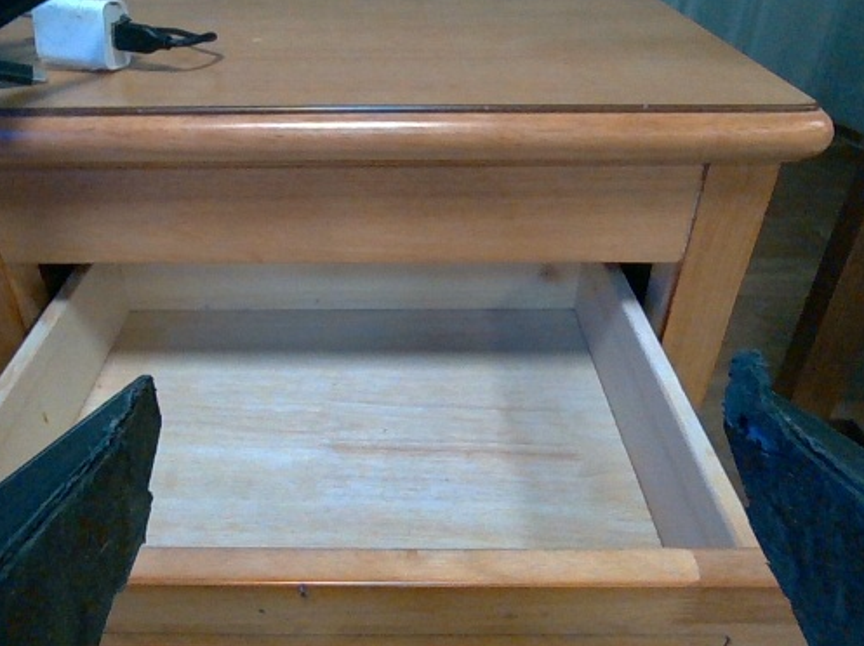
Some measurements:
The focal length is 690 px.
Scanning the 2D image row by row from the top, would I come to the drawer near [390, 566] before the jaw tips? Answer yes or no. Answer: No.
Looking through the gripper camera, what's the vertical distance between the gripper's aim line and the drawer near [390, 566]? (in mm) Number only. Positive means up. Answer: -136
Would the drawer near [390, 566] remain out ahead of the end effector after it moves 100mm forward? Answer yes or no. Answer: No.
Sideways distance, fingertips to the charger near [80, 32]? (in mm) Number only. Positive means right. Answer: -169
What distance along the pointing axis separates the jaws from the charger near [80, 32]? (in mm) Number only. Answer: 307
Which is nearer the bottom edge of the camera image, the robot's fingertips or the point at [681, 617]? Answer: The point at [681, 617].
